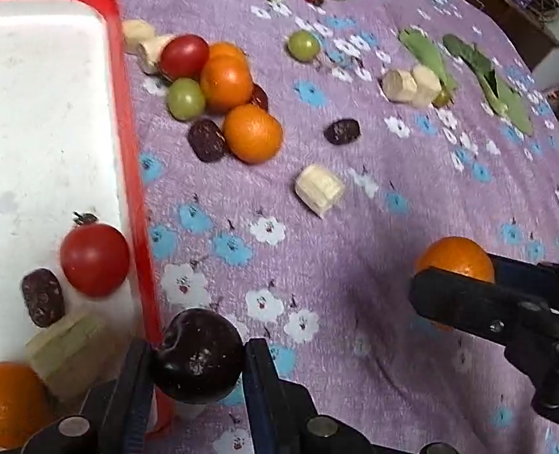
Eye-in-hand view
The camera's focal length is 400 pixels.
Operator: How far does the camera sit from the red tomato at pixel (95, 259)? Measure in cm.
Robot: 15.5 cm
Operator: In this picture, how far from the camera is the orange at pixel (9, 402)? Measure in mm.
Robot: 108 mm
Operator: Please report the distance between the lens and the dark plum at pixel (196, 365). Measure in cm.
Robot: 10.3 cm
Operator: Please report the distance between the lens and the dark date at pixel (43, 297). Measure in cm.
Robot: 14.5 cm
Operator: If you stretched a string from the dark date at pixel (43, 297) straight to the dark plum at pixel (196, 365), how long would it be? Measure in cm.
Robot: 8.7 cm
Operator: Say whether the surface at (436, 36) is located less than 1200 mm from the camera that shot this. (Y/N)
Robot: Y
